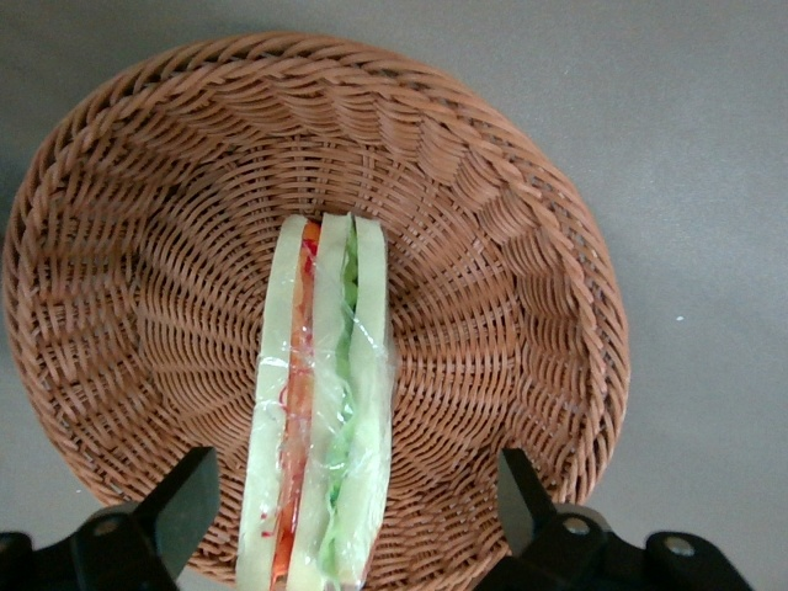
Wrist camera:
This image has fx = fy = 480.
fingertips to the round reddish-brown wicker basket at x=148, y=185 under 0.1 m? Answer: No.
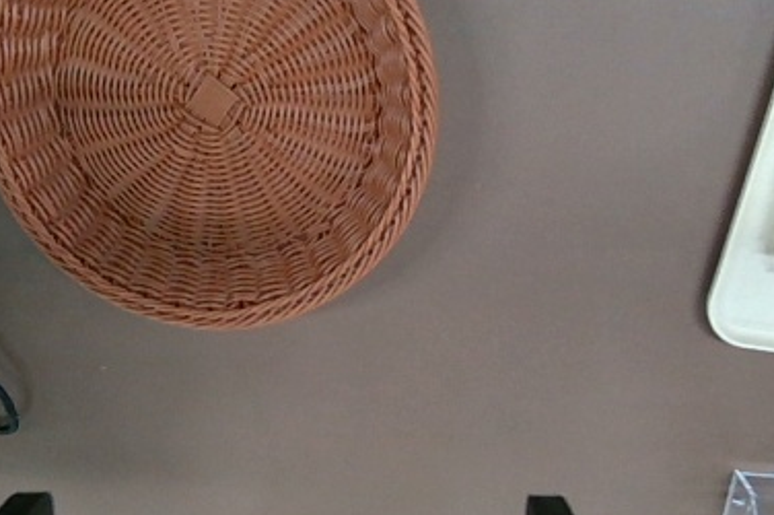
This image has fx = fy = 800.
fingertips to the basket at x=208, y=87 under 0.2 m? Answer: No.
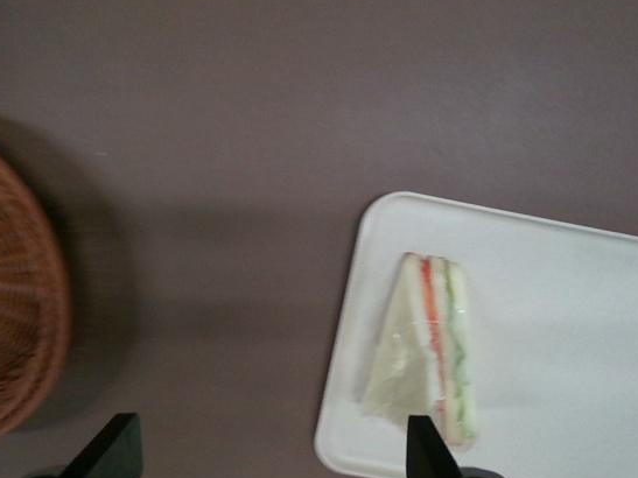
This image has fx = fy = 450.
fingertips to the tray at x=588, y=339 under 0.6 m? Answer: Yes.
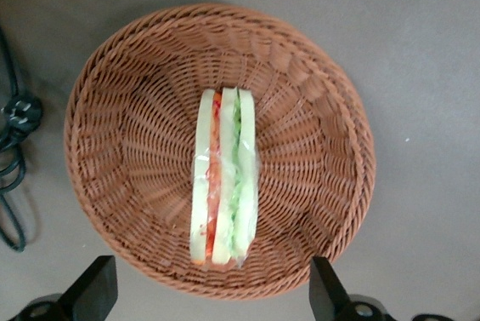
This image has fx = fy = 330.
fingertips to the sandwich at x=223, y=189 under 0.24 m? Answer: Yes.
